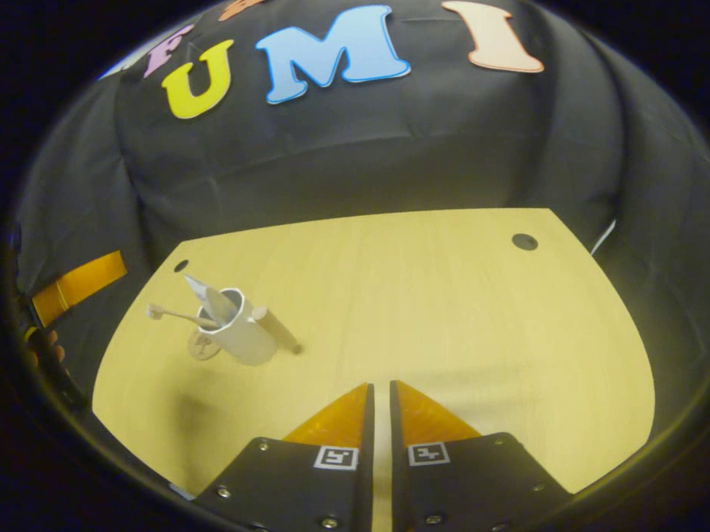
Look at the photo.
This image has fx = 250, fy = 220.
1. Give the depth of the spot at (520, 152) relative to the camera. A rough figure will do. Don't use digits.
sixteen inches
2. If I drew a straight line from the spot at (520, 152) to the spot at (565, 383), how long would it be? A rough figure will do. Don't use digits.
twenty-one inches
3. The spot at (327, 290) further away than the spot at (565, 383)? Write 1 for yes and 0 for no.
1
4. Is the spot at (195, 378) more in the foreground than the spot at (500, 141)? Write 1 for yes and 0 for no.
1
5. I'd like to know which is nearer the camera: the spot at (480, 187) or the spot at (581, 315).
the spot at (581, 315)
